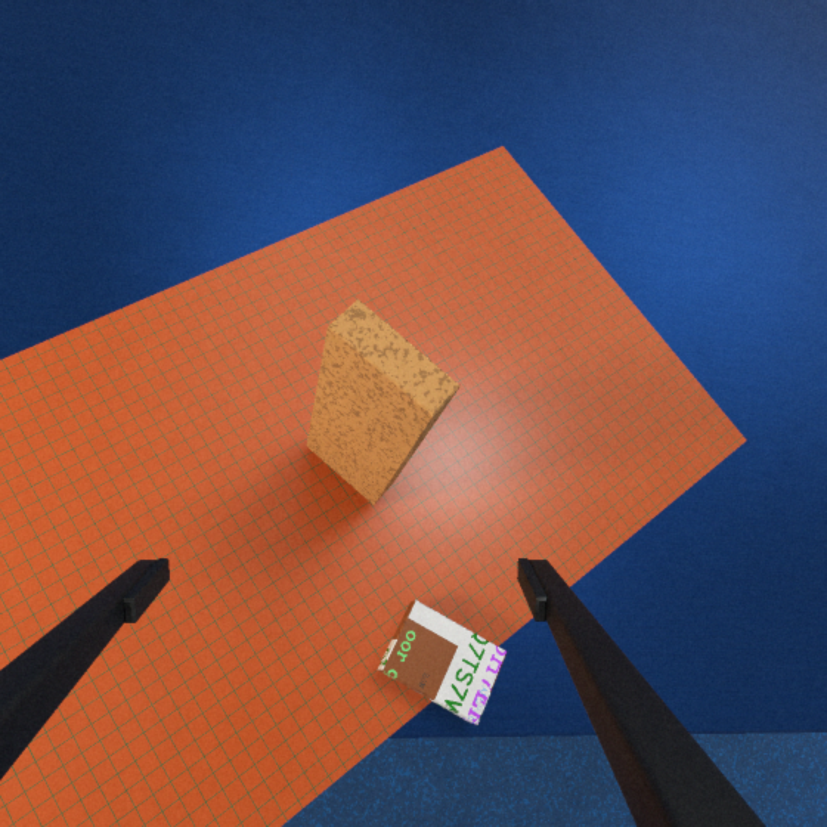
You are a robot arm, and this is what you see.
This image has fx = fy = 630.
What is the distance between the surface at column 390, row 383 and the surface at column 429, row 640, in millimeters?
180 millimetres

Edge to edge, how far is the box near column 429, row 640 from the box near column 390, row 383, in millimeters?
64 millimetres

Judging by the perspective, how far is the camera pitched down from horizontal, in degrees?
65°

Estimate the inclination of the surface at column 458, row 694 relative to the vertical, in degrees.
90°

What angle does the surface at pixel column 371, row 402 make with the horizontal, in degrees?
90°

